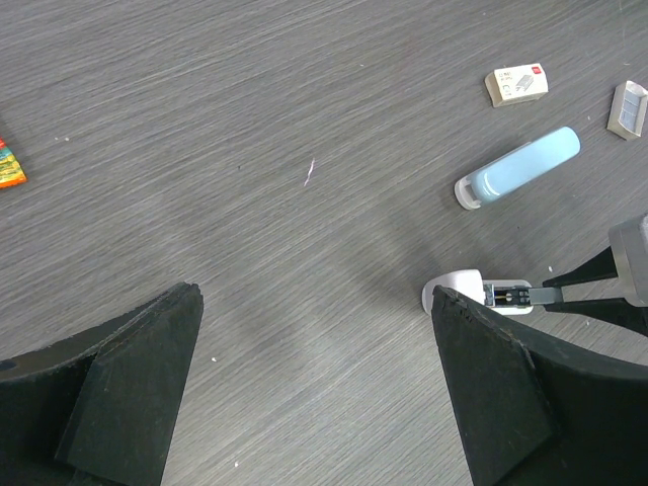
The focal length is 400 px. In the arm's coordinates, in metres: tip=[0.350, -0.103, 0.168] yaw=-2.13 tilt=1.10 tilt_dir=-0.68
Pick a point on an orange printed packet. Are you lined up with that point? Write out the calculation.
Orange printed packet: pixel (12, 176)
Going straight down, the gripper lands at: (270, 310)
Error right in the image ≈ -0.170 m
Error up in the image ≈ 0.083 m
Image right, in the arm's axes = (cos(yaw), sin(yaw)) = (cos(-2.13), sin(-2.13)) = (-0.531, -0.848)
Image up, in the arm's axes = (-sin(yaw), cos(yaw)) = (0.848, -0.531)
Move = error right * image right + error up * image up = -0.170 * (-0.531, -0.848) + 0.083 * (0.848, -0.531) = (0.161, 0.100) m
New position = tip + move = (0.350, -0.103) + (0.161, 0.100) = (0.511, -0.003) m
Distance to move = sqrt(0.161^2 + 0.100^2) = 0.190 m
Lined up (within 0.02 m)? 0.190 >= 0.02, so no
